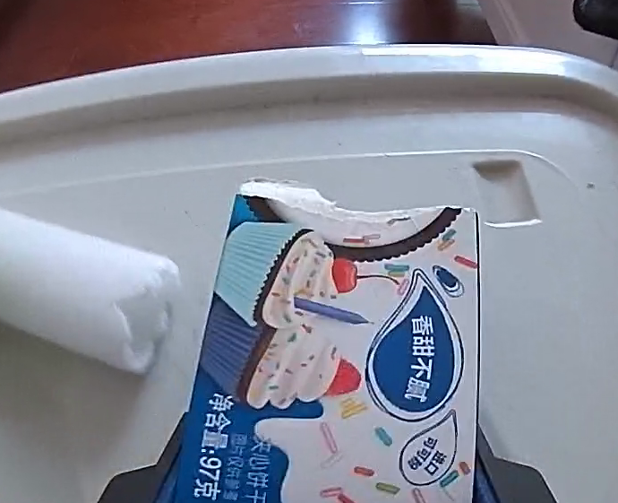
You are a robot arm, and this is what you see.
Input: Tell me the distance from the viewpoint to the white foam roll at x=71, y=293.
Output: About 5.8 inches
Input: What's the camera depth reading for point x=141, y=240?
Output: About 7.1 inches
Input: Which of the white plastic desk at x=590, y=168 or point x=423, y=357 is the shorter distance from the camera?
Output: Point x=423, y=357
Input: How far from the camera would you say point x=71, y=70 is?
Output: About 33.8 inches
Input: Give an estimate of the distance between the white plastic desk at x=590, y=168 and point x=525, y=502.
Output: About 5.9 inches
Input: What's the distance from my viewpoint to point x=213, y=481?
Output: About 3.6 inches
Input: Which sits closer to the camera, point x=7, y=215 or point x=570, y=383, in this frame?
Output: Point x=570, y=383
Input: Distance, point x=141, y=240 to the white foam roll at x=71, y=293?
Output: About 1.5 inches
